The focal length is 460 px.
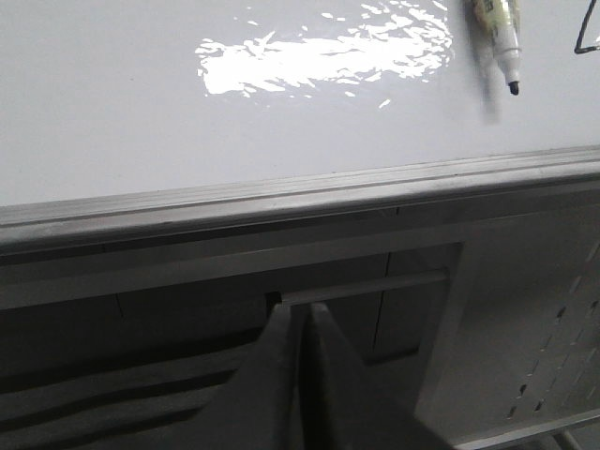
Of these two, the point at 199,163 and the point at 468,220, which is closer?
the point at 199,163

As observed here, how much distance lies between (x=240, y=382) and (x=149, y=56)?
0.701 ft

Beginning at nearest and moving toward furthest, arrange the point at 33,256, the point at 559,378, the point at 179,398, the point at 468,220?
the point at 33,256, the point at 468,220, the point at 179,398, the point at 559,378

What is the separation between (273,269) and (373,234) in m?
0.073

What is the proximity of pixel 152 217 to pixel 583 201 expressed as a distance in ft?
0.964

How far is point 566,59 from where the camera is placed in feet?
0.981

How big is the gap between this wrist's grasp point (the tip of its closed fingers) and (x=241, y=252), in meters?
0.163

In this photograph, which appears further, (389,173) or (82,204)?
(389,173)

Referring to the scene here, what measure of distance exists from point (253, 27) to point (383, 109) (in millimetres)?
87

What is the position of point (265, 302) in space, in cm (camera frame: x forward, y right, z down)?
(34.2, -2.6, 7.1)

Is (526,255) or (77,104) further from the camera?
(526,255)

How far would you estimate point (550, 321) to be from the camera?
1.546 ft

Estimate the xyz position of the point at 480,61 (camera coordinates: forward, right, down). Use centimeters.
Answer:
(28.6, 11.1, -8.9)

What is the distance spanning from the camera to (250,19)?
262 millimetres

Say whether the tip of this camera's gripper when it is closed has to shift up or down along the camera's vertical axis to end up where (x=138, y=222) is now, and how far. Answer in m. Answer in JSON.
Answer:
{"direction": "up", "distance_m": 0.025}

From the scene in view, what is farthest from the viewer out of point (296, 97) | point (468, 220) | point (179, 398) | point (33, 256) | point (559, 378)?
point (559, 378)

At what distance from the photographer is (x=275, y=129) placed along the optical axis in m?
0.254

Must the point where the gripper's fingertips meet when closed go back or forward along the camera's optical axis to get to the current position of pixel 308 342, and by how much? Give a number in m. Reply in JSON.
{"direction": "back", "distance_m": 0.020}

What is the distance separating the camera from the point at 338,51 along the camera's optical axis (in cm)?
27.0

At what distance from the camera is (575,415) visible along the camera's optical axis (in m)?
0.628

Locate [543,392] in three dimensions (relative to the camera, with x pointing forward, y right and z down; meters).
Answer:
(0.561, 0.292, 0.224)

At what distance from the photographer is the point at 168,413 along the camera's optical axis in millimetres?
377

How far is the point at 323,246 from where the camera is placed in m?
0.294

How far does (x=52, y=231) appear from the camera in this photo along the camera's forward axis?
0.217 m

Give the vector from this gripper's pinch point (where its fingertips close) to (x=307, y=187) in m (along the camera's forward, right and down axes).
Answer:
(0.133, 0.004, -0.043)

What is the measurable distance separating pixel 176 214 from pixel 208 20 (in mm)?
110
